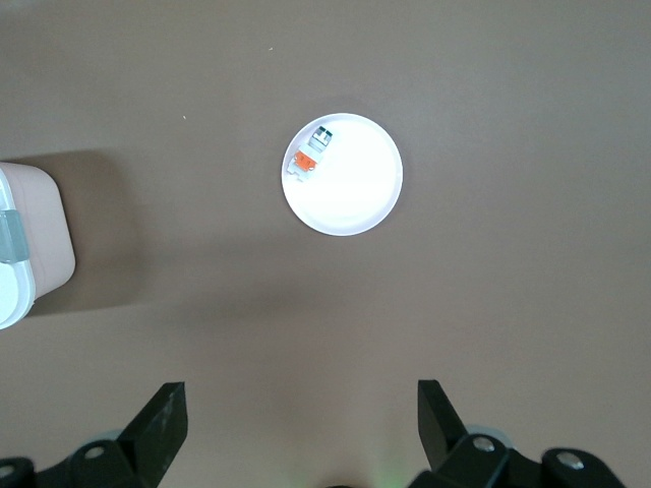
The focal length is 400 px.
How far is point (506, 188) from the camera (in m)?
0.615
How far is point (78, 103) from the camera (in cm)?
60.2
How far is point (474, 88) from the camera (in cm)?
59.0
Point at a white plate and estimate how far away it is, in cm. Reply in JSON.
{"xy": [351, 192], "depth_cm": 61.4}
